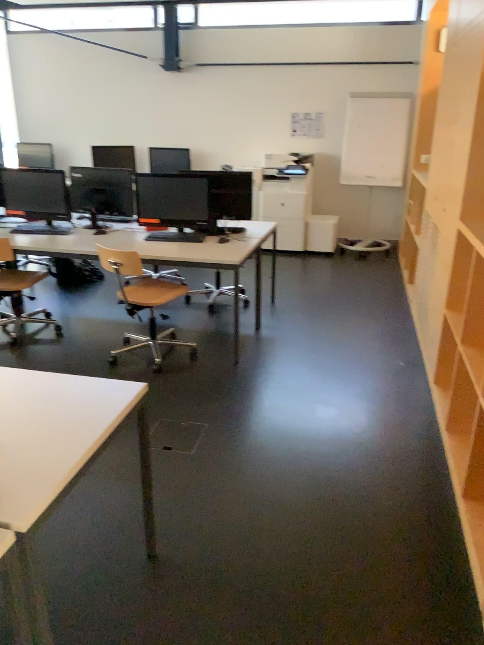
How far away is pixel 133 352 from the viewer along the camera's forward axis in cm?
362

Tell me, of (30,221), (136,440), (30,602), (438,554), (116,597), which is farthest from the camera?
(30,221)

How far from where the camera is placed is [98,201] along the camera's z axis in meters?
4.51

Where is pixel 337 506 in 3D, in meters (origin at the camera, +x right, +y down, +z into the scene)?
(0.42, 0.83, 2.33)

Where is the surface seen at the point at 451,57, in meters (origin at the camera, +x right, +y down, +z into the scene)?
(1.39, -1.70, 3.54)

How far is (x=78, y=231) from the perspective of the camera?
398cm

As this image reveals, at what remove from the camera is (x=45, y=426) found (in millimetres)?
1577

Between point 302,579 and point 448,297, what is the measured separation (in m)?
1.86

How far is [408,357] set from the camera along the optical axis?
3.78 meters

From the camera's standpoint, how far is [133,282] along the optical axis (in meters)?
3.66

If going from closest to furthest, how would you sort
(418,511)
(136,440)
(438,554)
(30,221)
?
(438,554)
(418,511)
(136,440)
(30,221)

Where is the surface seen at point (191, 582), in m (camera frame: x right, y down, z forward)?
(-0.18, 0.96, 1.94)

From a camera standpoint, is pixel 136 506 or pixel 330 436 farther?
pixel 330 436

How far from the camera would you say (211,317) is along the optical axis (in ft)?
14.7

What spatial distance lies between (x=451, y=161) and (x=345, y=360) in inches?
57.7

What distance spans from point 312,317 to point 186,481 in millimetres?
2298

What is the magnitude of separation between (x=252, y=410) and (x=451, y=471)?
110cm

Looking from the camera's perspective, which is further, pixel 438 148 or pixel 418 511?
pixel 438 148

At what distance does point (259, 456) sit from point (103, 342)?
5.84ft

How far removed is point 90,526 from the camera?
2186mm

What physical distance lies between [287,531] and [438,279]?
78.2 inches

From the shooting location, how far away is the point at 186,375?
11.5 ft

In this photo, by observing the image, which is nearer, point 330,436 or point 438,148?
point 330,436
